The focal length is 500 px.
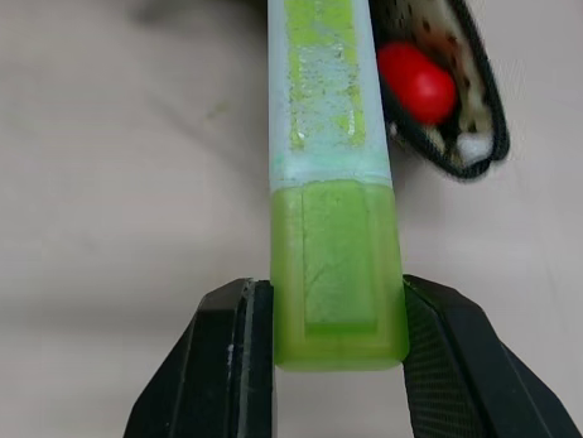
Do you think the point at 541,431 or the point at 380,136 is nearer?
the point at 541,431

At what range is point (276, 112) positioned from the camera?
0.361ft

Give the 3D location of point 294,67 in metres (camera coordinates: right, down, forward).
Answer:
(0.001, -0.034, 0.114)

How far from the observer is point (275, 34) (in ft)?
0.393

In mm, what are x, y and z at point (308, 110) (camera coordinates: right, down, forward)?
(4, -23, 109)

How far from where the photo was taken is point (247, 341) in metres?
0.071

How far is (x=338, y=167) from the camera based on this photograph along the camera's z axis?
102mm

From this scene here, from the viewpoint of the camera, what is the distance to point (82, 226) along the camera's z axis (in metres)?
0.171

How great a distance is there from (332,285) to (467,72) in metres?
0.120

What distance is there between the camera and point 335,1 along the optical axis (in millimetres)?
122

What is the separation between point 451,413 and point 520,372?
0.011m

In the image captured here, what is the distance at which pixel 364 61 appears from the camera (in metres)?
0.116

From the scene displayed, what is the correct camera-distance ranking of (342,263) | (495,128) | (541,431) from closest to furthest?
(541,431) → (342,263) → (495,128)

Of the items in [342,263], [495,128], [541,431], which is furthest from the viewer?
[495,128]

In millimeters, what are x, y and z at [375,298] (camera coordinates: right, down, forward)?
(15, 14, 89)

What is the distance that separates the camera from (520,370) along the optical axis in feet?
0.220

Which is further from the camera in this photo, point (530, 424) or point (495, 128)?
point (495, 128)

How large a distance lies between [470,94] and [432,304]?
12.2cm

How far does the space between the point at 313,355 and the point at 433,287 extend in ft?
0.079

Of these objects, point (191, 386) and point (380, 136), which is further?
point (380, 136)

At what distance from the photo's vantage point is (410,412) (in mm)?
89

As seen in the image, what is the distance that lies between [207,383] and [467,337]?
0.037 meters
